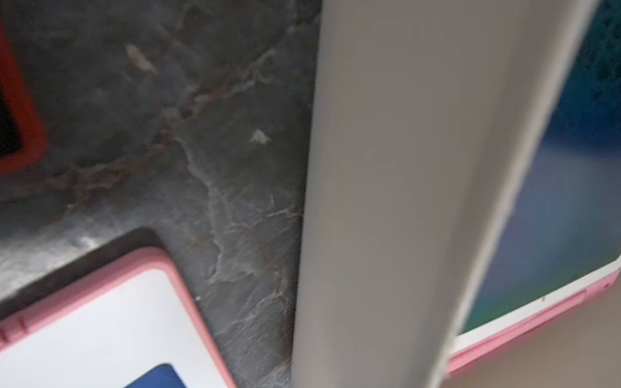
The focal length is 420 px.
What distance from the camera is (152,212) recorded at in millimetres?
90

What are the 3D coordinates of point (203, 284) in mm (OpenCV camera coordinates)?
(-26, 22, 106)

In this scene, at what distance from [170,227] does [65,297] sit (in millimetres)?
23

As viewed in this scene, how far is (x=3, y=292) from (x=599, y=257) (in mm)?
212

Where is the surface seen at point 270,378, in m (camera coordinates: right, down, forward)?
(-0.013, 0.058, 0.136)

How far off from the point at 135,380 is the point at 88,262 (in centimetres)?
3.4

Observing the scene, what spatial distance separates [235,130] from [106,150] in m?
0.026

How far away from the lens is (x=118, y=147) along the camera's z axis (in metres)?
0.082

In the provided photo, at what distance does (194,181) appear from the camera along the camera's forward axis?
9.4 cm

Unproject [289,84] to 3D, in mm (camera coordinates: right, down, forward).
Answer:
(-4, -22, 99)

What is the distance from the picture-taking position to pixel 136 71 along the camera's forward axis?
80 mm

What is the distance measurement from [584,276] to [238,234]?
166 mm

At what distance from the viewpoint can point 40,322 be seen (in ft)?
0.283

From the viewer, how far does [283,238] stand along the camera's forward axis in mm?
116

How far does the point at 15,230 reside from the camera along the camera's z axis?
7.8cm

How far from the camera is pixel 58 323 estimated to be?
0.088 meters

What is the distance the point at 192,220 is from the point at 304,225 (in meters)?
0.030

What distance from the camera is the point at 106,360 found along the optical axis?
9.7 centimetres
